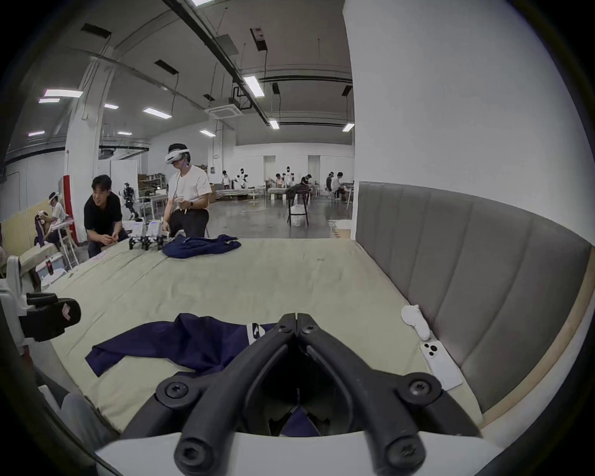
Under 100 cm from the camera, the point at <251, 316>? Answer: Yes
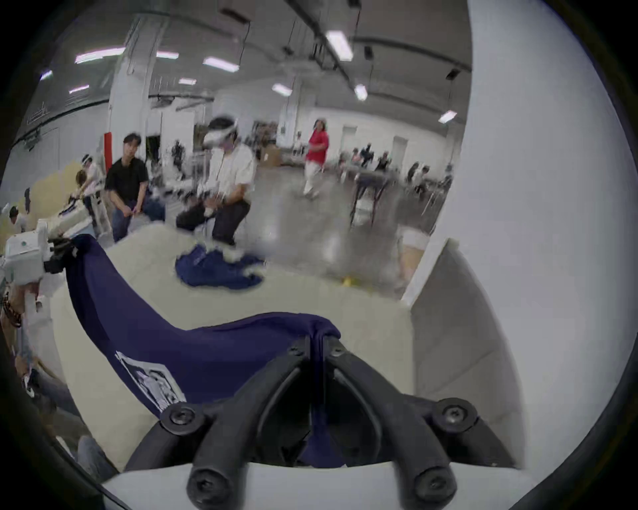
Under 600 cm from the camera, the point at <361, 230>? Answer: Yes
